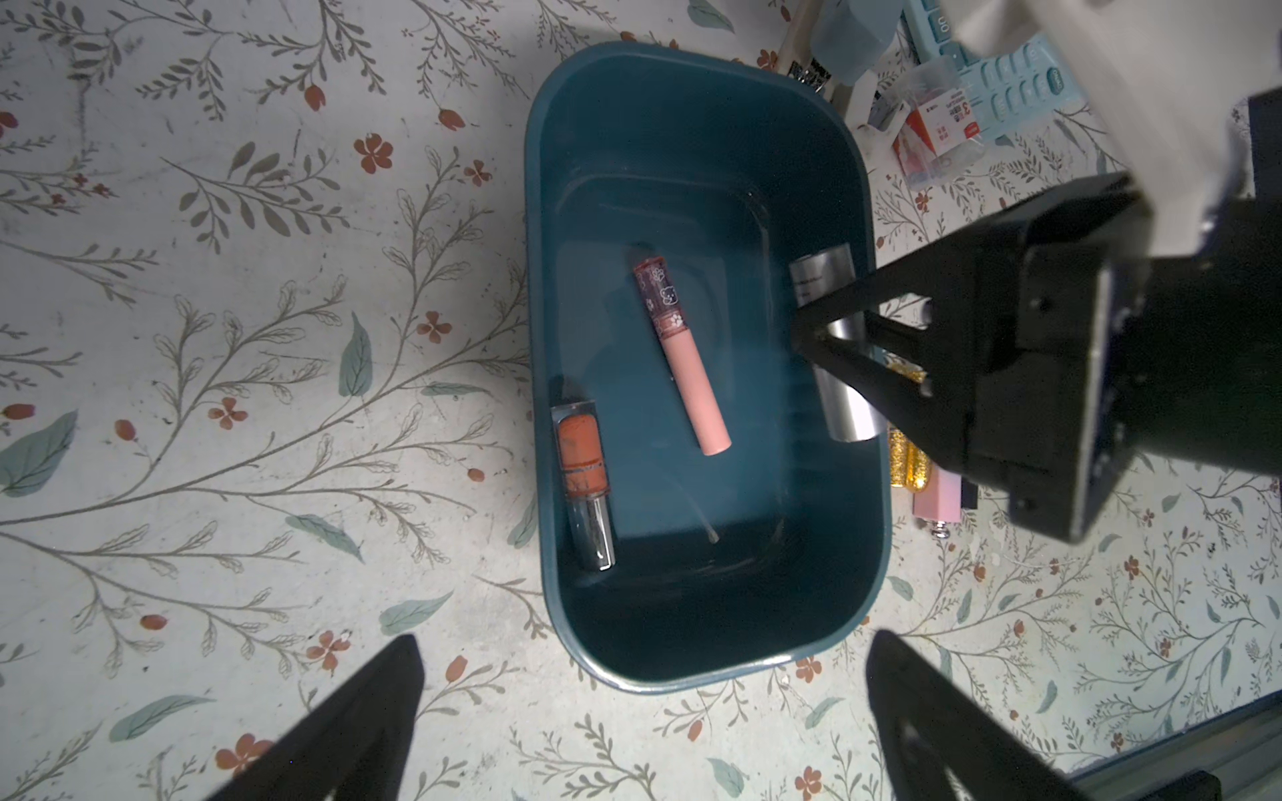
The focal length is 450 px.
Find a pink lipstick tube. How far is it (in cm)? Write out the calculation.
Location: (656, 288)
Endpoints: (646, 260), (717, 452)
Size in pixels = √((717 − 646)² + (452 − 260)²) = 205 px
True size ≈ 10.2 cm
Distance from the camera = focal length × true size ÷ size in pixels = 450 × 10.2 ÷ 205 = 22.4 cm
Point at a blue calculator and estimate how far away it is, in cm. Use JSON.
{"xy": [1017, 87], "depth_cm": 32.8}
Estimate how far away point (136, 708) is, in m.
0.174
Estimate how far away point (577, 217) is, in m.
0.234
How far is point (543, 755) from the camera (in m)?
0.222
